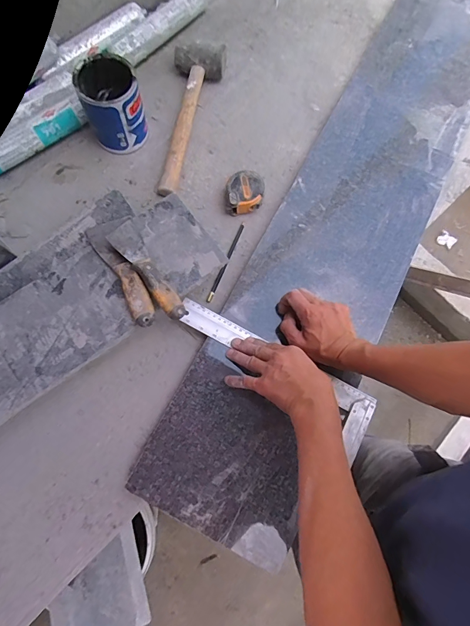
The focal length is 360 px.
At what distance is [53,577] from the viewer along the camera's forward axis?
521 millimetres

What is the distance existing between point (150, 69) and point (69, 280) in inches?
19.77

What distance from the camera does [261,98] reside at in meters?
0.76

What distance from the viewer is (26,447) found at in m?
0.56

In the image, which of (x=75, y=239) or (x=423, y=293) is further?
(x=423, y=293)

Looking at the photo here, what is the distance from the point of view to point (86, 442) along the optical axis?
22.30 inches

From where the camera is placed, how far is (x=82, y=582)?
2.834 ft

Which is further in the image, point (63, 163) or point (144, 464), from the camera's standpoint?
point (63, 163)

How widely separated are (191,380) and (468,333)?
1170 mm

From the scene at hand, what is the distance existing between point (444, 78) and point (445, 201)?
0.963 feet

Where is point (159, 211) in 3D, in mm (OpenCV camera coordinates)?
(-122, -165, 585)

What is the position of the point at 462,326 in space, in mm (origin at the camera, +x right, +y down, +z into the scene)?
(828, 50, 1317)

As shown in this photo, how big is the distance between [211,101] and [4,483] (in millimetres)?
778

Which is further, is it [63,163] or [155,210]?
[63,163]

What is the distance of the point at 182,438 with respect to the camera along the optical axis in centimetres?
55.6

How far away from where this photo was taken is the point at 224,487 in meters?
0.55

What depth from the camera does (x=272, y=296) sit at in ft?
2.07

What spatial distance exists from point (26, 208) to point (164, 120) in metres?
0.32

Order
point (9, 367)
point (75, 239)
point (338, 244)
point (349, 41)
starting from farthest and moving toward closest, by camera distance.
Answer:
point (349, 41) > point (338, 244) > point (75, 239) > point (9, 367)

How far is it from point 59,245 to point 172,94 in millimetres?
424

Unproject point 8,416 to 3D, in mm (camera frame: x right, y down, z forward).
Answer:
(-311, 142, 497)

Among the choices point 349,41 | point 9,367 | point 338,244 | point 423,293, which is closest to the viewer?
point 9,367

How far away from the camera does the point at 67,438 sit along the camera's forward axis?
0.57 m
